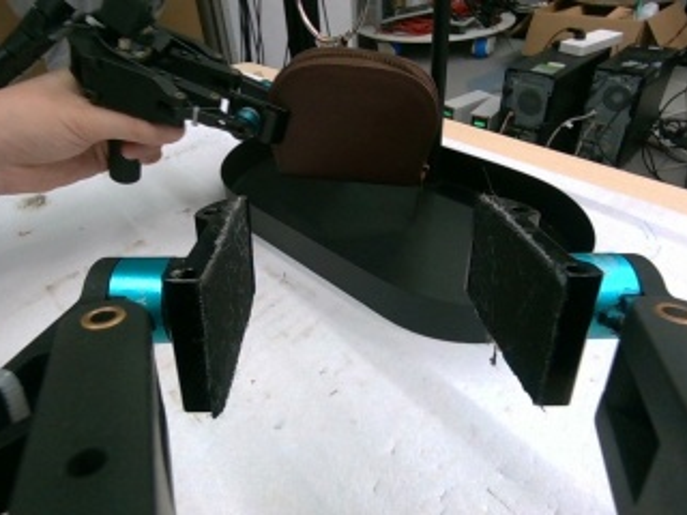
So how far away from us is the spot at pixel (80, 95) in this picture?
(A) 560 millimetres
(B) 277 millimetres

B

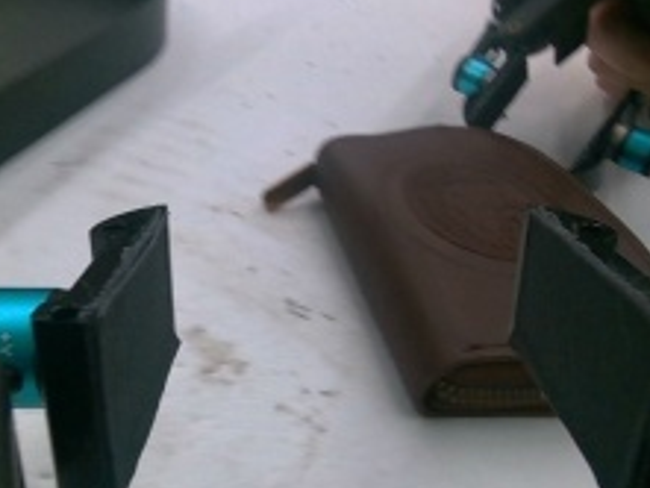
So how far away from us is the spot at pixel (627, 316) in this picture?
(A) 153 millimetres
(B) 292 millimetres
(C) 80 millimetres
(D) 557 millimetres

C

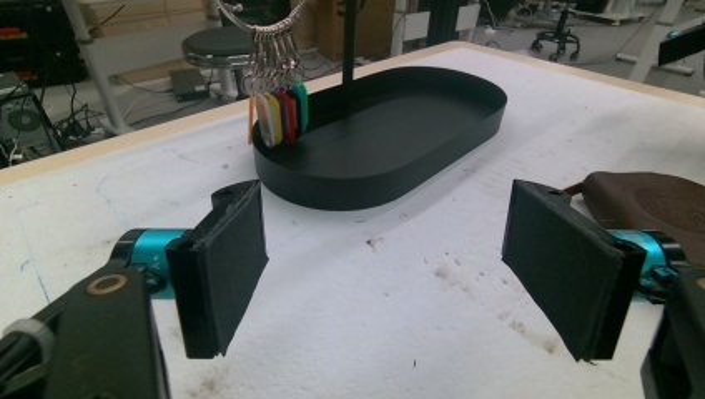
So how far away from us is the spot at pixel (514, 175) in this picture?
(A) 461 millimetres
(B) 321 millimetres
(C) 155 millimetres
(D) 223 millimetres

B

